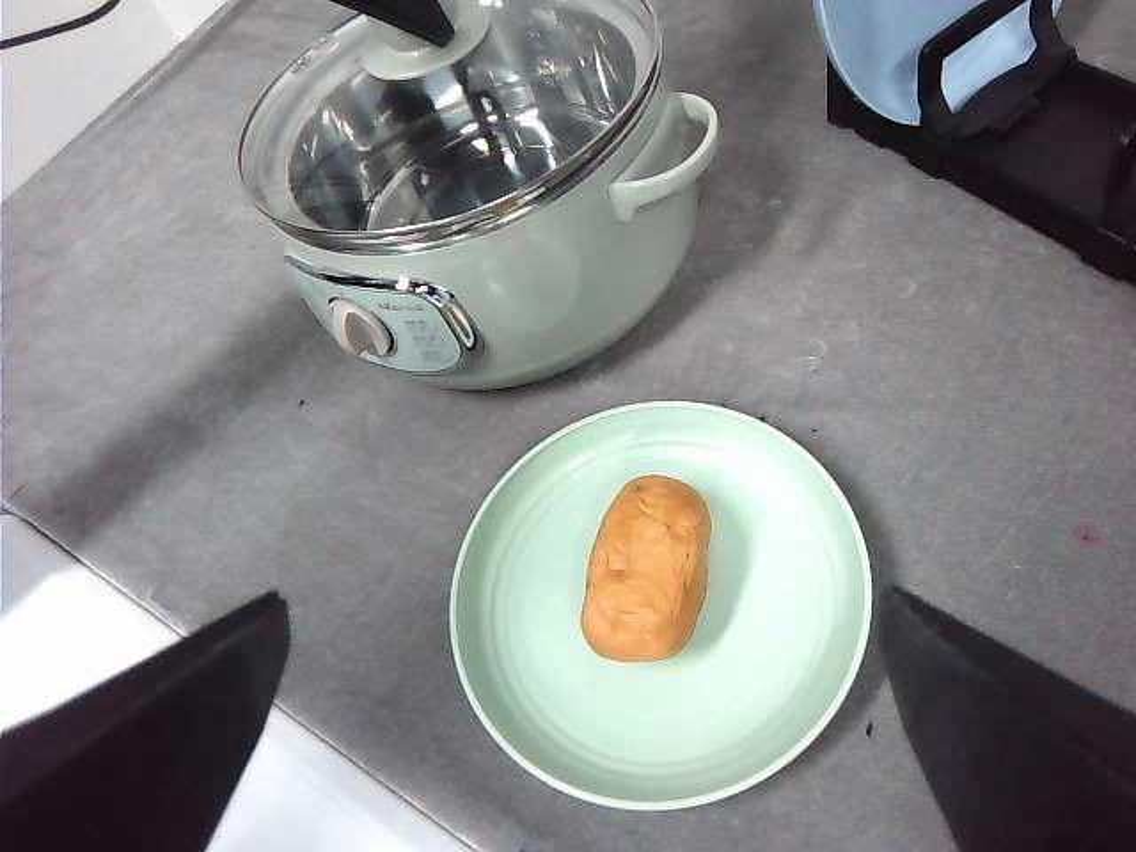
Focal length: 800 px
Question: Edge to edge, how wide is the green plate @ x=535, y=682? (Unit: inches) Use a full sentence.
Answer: The green plate @ x=535, y=682 is approximately 7.7 in in width.

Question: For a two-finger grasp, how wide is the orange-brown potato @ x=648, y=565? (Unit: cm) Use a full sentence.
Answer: The width of the orange-brown potato @ x=648, y=565 is 5.3 cm.

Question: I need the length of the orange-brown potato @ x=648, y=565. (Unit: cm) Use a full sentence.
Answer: The longest measurement of the orange-brown potato @ x=648, y=565 is around 8.6 cm.

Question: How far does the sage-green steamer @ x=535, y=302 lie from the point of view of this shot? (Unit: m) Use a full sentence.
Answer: The sage-green steamer @ x=535, y=302 lies at roughly 0.410 m from the camera.

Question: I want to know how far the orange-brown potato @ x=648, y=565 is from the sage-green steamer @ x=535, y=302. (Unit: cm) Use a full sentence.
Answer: Taking depth into account, the orange-brown potato @ x=648, y=565 and the sage-green steamer @ x=535, y=302 are 14.7 cm apart.

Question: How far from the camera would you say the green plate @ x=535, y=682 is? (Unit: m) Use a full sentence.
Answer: The camera sees the green plate @ x=535, y=682 at a depth of 0.383 m.

